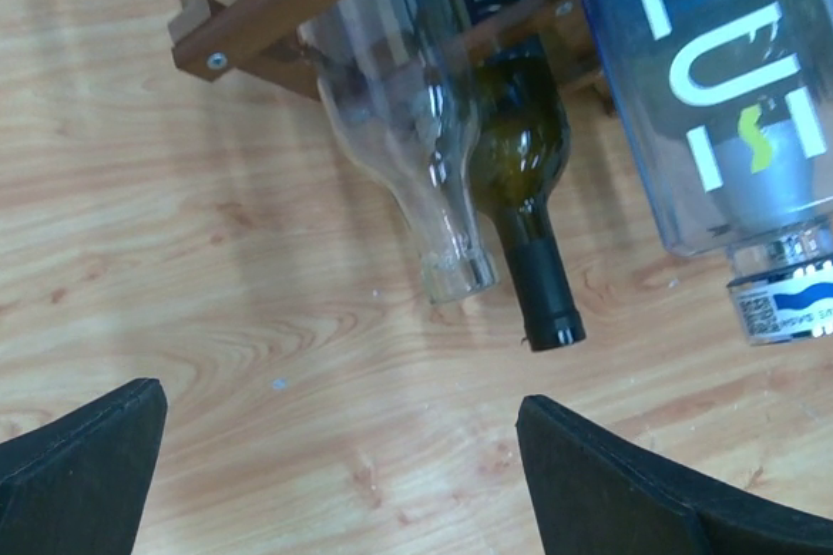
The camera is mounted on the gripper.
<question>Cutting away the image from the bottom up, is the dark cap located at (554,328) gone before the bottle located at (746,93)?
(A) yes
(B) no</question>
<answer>A</answer>
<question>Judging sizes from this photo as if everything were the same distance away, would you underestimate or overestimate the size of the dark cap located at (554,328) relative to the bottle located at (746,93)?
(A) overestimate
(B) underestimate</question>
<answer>B</answer>
